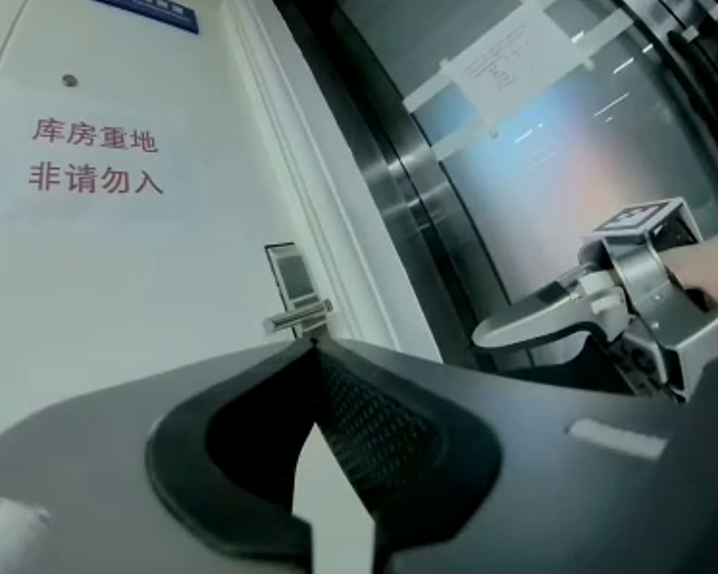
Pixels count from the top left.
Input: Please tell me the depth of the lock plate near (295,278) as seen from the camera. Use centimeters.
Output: 51 cm.
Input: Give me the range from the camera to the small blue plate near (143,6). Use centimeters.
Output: 35 cm.
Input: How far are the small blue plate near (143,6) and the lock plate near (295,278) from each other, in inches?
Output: 29 in.
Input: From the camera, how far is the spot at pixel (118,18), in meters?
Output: 0.30 m.
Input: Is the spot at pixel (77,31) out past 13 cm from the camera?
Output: Yes.
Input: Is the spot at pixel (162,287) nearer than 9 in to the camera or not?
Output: No.
